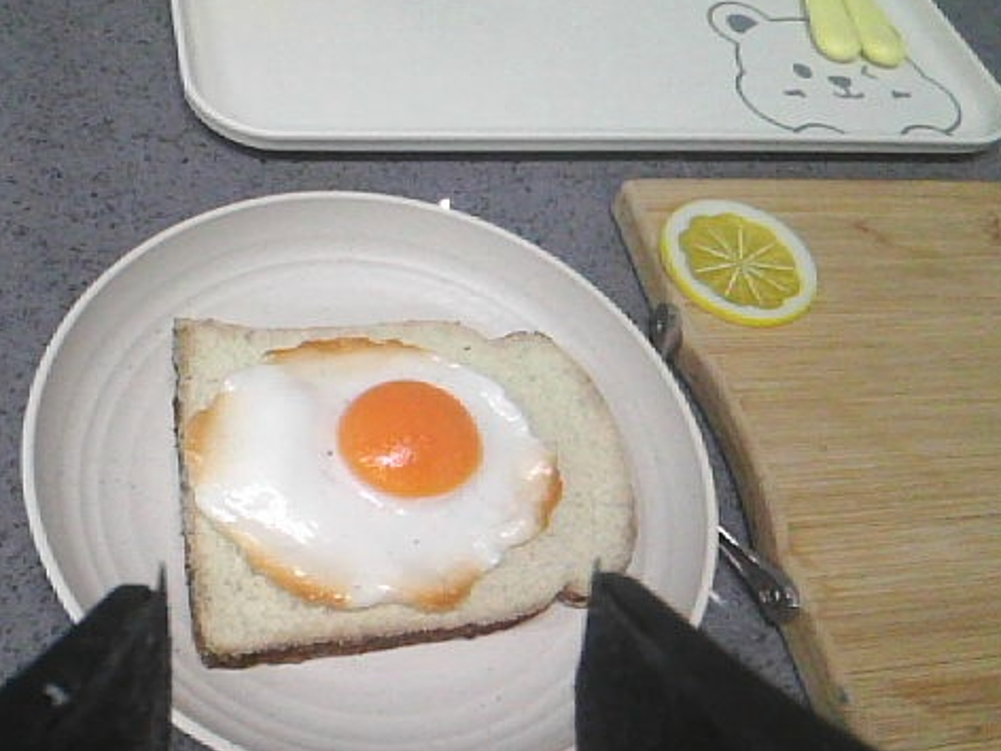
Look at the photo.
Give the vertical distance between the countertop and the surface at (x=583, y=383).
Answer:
2.1 centimetres
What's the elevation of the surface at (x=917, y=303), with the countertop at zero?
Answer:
1.6 centimetres
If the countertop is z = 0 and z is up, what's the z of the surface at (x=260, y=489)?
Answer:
2.5 centimetres
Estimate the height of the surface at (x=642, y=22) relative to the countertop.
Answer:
0.0 centimetres
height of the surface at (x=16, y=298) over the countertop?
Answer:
0.0 centimetres
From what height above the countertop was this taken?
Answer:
27.2 centimetres
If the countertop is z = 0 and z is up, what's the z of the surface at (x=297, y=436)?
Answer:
2.7 centimetres
